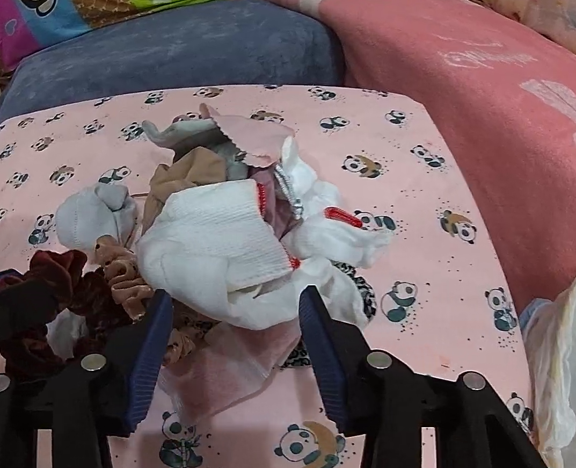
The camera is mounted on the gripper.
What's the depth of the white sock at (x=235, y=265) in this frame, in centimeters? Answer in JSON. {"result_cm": 13.2}
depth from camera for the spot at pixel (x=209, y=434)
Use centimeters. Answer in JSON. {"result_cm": 15.7}
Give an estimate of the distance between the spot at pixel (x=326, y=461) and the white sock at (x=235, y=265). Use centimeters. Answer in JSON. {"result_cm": 12.1}
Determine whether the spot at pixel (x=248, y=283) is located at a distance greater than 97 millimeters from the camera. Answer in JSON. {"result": true}
